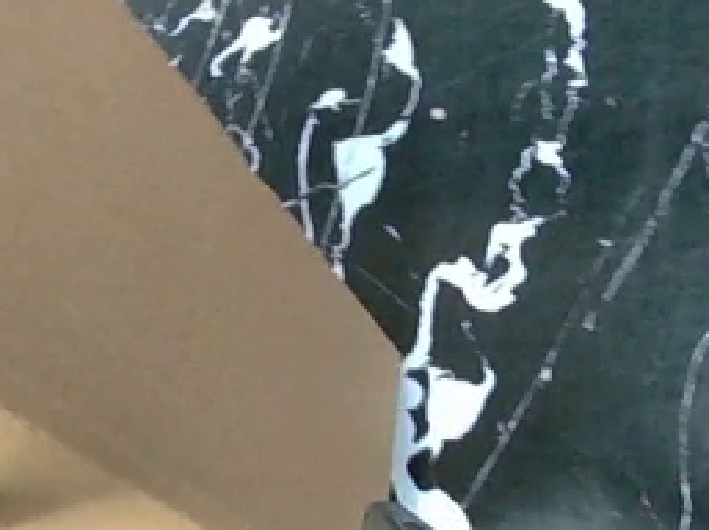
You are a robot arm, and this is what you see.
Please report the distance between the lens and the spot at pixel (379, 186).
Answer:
26.6cm
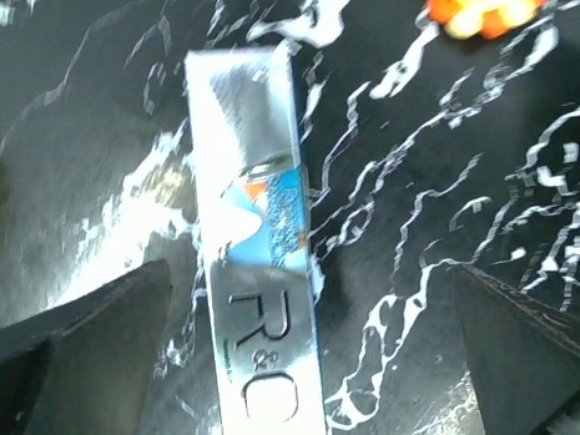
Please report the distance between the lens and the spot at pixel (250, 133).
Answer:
21.9cm
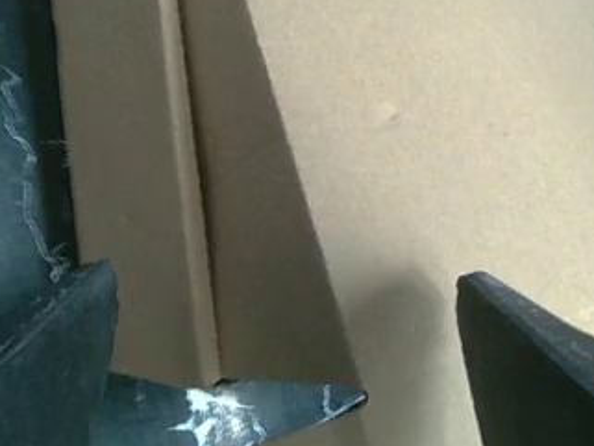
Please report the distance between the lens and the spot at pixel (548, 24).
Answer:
21.9cm
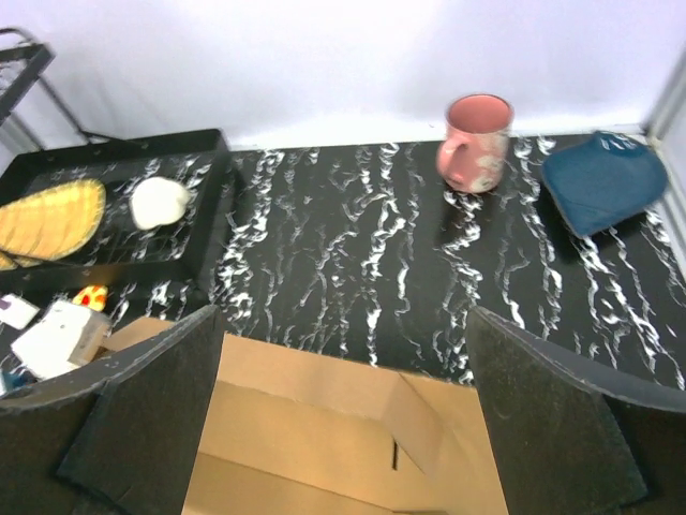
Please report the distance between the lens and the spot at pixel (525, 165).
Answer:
65.8cm
